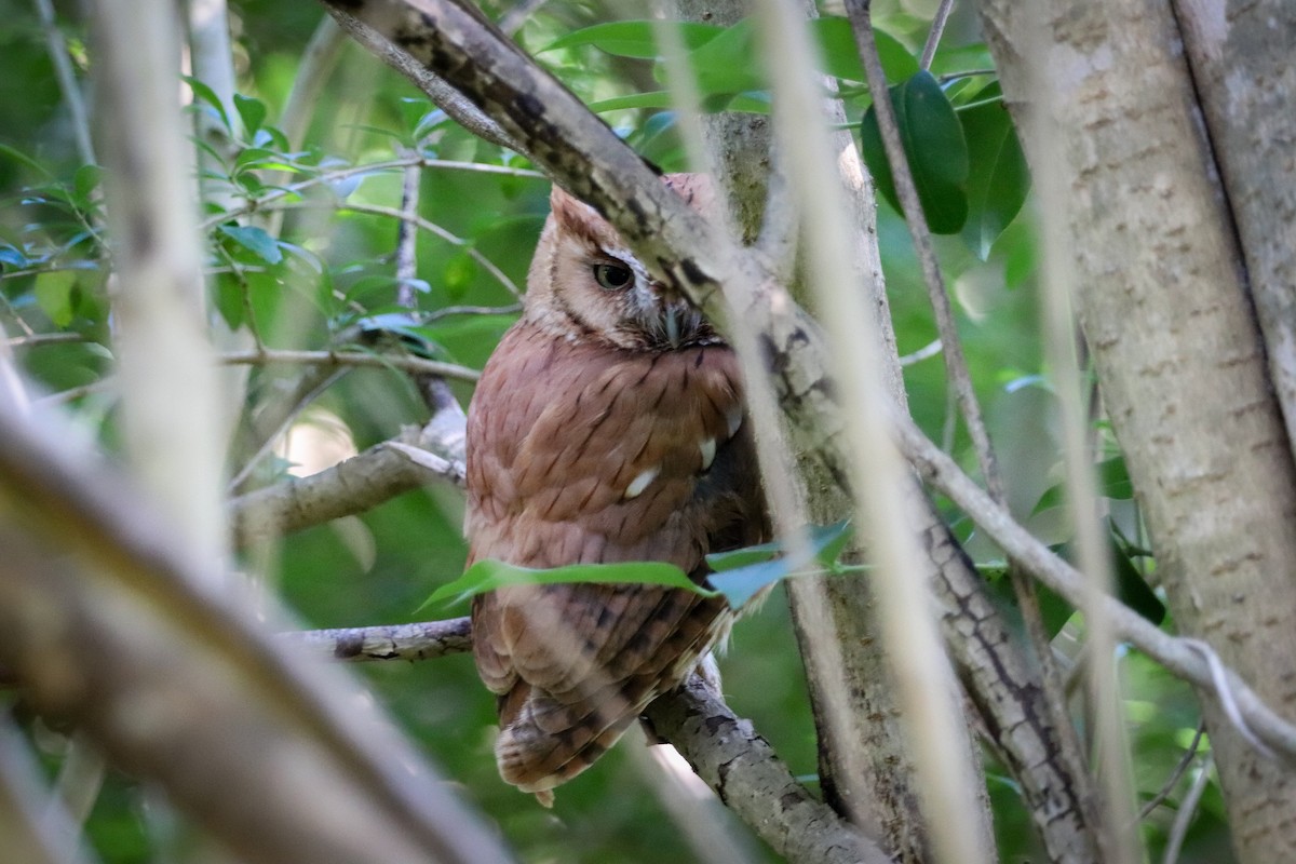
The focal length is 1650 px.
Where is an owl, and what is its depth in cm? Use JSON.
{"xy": [601, 491], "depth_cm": 51.0}
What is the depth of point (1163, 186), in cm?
32.5
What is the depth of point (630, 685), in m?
0.497
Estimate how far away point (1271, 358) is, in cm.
32.1
